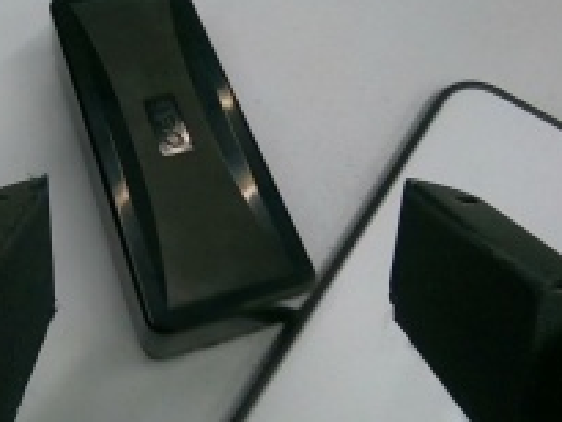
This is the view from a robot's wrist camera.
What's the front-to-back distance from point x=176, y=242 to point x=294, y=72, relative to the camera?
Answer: Around 3 inches
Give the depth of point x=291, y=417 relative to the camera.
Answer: Around 7 inches
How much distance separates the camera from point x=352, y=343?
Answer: Around 7 inches
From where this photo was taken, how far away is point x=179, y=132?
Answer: Around 7 inches
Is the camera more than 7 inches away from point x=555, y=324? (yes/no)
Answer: No
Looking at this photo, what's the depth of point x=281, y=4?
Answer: Around 10 inches
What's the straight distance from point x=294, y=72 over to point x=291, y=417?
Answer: Around 5 inches
